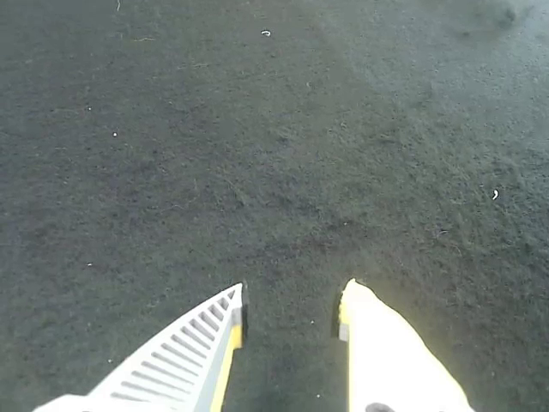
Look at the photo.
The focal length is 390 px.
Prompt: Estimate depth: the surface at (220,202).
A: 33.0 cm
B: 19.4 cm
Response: B

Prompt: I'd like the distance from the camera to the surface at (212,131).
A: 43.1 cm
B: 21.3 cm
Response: B

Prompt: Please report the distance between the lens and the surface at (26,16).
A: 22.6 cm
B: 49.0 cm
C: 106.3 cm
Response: A

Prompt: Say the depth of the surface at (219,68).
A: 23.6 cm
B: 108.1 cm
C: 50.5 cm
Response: A

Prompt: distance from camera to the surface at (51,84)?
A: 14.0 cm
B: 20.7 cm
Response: B

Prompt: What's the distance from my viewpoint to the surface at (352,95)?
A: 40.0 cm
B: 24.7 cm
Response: B

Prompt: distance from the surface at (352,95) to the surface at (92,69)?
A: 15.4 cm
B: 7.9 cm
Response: A

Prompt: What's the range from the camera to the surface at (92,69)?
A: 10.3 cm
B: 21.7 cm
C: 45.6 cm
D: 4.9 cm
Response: B

